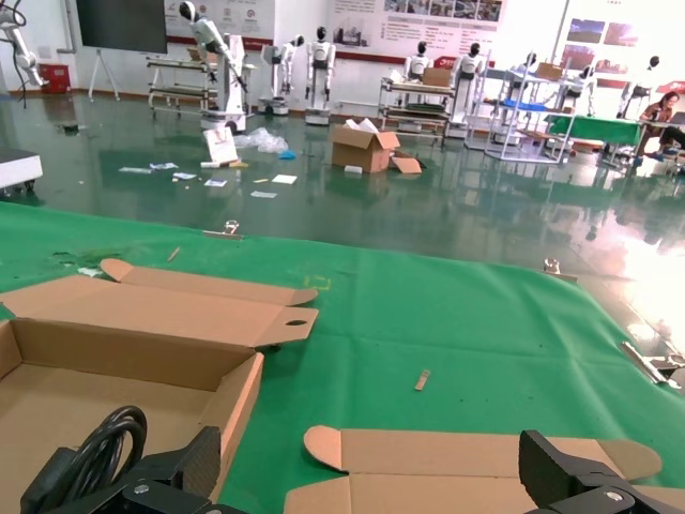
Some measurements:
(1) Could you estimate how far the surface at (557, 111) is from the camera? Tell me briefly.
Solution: 469 centimeters or so.
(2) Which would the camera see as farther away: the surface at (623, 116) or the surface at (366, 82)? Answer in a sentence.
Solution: That's the surface at (366, 82).
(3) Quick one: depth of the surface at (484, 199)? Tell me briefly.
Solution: Maybe 380 centimeters.
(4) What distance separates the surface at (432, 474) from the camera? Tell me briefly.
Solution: Maybe 34 centimeters.
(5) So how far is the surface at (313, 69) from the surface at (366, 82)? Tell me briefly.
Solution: Estimated: 80 centimeters.
